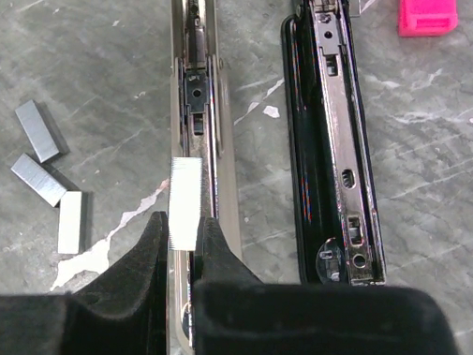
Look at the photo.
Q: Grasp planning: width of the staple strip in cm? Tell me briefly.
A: About 1.2 centimetres.
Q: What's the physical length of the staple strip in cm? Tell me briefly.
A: 3.5 centimetres.
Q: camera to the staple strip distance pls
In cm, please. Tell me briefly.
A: Somewhere near 14.8 centimetres.
